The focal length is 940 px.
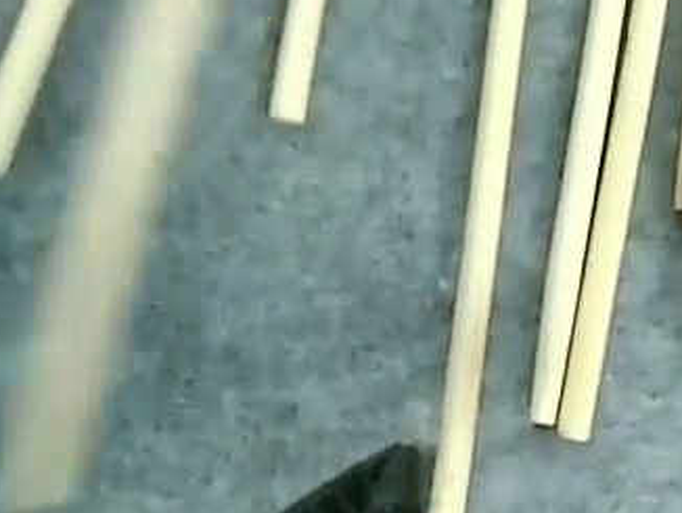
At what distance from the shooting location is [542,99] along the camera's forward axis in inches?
6.30

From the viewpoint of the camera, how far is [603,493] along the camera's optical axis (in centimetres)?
16.0

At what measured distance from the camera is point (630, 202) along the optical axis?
159 mm

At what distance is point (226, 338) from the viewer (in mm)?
163

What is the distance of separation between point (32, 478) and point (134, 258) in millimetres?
39

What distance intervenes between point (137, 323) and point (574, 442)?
77 mm

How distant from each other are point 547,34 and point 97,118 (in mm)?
76

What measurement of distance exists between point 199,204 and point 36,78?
3.2 cm

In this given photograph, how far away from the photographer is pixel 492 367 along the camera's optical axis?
0.161 m

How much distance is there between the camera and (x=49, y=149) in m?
0.165

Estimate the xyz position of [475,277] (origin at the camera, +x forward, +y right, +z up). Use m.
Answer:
(0.159, 0.023, -0.004)

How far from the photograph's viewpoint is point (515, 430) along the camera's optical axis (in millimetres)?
161

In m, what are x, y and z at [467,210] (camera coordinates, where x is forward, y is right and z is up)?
(0.160, 0.021, 0.008)

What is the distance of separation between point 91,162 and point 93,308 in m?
0.024

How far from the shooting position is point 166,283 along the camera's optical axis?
0.163 m

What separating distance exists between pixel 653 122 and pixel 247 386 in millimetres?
84

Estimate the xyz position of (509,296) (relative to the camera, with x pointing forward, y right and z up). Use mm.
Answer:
(160, 29, -7)

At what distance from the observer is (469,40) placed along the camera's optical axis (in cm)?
16.3
